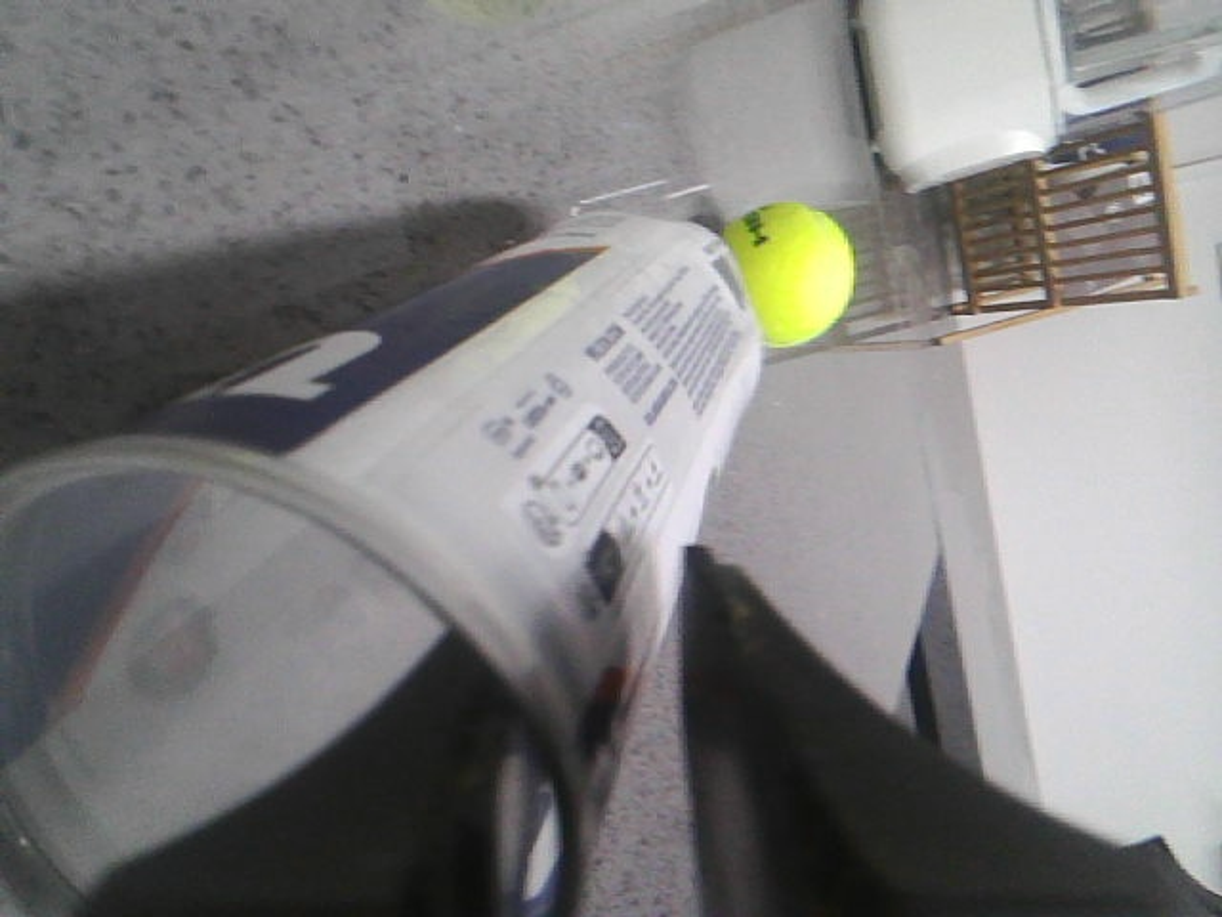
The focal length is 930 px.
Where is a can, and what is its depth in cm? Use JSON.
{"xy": [379, 635], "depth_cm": 16.4}
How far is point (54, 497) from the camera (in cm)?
11.8
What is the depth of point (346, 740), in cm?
8.0
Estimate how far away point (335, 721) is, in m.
0.154
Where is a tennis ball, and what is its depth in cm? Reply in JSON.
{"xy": [791, 249], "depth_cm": 39.4}
